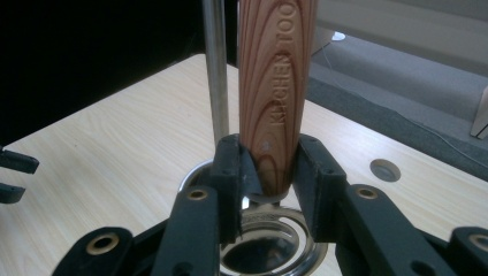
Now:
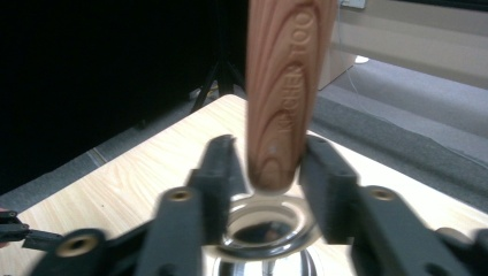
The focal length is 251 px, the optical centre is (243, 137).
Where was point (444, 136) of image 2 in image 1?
[408, 109]
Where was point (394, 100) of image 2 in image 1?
[365, 76]
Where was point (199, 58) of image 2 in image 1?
[176, 27]
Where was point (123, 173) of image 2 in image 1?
[96, 119]
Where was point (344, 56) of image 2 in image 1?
[321, 33]
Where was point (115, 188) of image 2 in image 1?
[88, 131]
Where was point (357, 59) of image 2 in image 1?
[334, 36]
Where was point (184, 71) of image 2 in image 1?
[160, 40]
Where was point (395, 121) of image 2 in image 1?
[365, 95]
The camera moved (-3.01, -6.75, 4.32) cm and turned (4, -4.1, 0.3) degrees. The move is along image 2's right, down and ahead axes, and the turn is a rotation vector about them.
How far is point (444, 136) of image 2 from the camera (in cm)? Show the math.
In image 1: (408, 109)
Lens distortion: small
Without the rotation = (408, 109) rotated by (-4, 4.1, -0.3) degrees = (434, 125)
Parallax in y = 125 − 136 = -11 px
Pixels from centre = 125 − 137 = -12 px
Depth = (focal length × move down − pixels from centre × move ahead) / parallax = (251 × (-6.75) − (-12) × 4.32) / (-11) = (-1694.25 − (-51.84)) / (-11) = -1642.41 / (-11) = 149.3 cm
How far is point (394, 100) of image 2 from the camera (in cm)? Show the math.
In image 1: (365, 76)
Lens distortion: small
Without the rotation = (365, 76) rotated by (-4, 4.1, -0.3) degrees = (386, 92)
Parallax in x = 386 − 394 = -8 px, too small to triangulate
Estimated depth ≈ 175.1 cm
